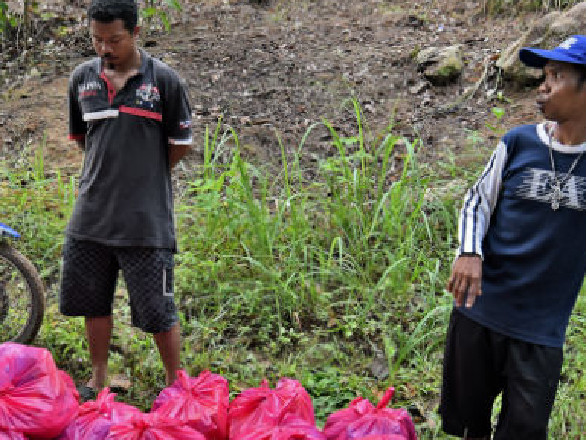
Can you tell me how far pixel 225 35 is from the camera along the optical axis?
8.28 metres

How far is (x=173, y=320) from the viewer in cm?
327

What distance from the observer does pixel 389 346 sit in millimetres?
3992

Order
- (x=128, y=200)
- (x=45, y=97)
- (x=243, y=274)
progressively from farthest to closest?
(x=45, y=97) → (x=243, y=274) → (x=128, y=200)

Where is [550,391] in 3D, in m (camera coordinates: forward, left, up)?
(2.76, -0.84, -0.58)

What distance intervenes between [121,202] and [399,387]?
1.67m

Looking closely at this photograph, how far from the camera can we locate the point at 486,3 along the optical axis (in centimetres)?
805

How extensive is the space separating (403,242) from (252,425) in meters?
2.02

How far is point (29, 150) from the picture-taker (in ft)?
19.5

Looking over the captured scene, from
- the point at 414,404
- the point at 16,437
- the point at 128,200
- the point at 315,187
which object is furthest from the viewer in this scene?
the point at 315,187

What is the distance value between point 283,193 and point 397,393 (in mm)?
1807

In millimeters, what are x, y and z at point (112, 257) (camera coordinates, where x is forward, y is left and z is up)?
(3232, 783, -162)

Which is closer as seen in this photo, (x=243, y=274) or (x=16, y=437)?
(x=16, y=437)

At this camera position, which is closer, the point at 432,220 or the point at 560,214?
the point at 560,214

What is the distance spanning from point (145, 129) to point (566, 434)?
2308mm

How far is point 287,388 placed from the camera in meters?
2.98

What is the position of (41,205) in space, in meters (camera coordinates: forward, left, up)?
(4.93, 1.68, 0.10)

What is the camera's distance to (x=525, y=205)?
8.88 ft

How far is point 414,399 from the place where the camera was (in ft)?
12.4

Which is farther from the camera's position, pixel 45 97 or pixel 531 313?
pixel 45 97

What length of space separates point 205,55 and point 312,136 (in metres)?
2.00

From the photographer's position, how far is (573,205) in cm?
265

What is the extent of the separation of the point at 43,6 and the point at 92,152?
21.7 ft
